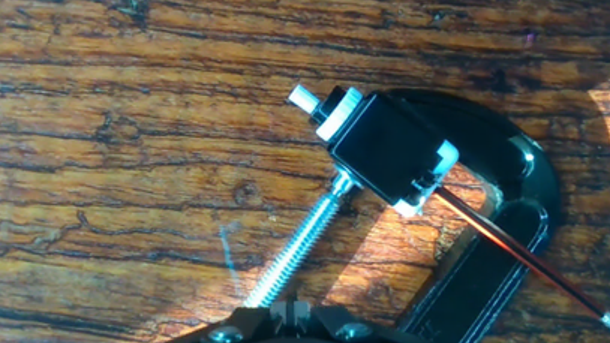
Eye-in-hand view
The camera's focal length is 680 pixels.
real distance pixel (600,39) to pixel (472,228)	14.8 centimetres
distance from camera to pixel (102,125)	42.3 centimetres
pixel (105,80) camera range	42.1 centimetres
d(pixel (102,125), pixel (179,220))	7.7 centimetres
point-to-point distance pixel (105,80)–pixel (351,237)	18.4 centimetres
